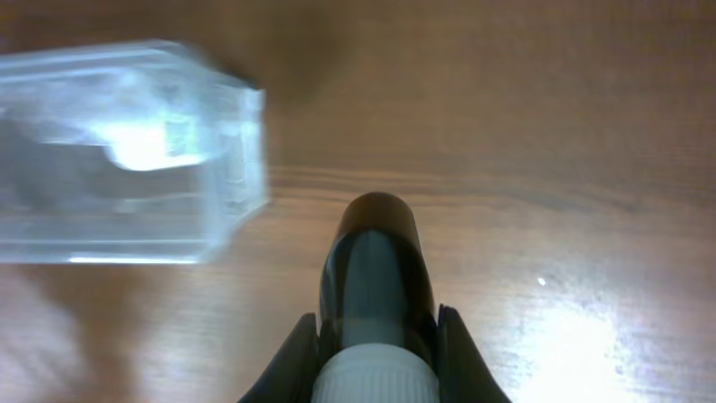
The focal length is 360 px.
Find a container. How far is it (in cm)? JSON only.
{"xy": [165, 140], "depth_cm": 22.9}
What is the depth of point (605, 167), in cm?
26.5
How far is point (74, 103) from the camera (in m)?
0.333
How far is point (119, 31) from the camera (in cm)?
31.1
